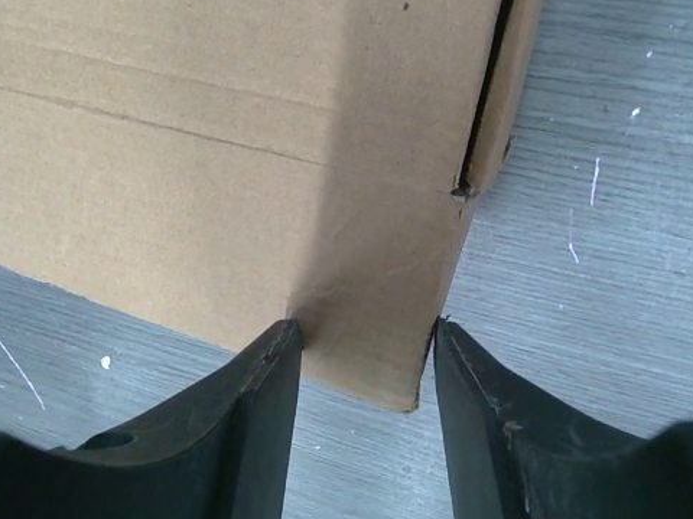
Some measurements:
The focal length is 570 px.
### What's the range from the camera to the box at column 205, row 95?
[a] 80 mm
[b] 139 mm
b

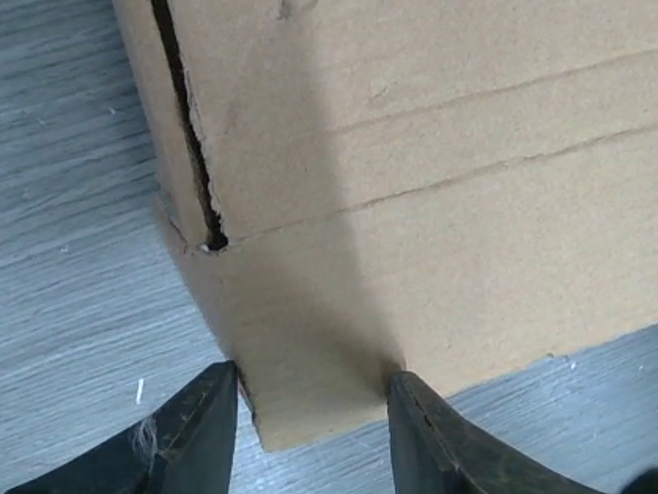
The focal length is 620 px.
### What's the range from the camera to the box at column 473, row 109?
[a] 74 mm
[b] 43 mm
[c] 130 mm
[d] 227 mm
c

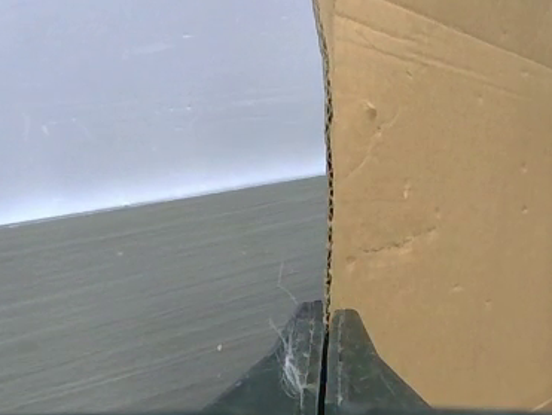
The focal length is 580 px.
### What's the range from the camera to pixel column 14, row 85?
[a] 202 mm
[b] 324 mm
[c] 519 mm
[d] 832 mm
c

